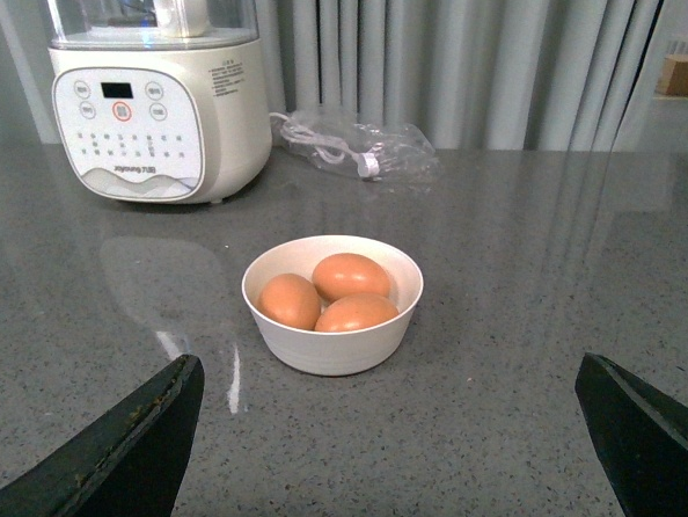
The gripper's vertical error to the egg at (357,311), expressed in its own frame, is 9.5 cm down.
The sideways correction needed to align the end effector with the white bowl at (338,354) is 1.1 cm to the left.
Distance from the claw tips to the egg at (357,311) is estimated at 18.0 cm.
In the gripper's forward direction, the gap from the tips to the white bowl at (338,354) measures 13.3 cm.
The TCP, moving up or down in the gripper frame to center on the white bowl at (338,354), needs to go 11.2 cm down.
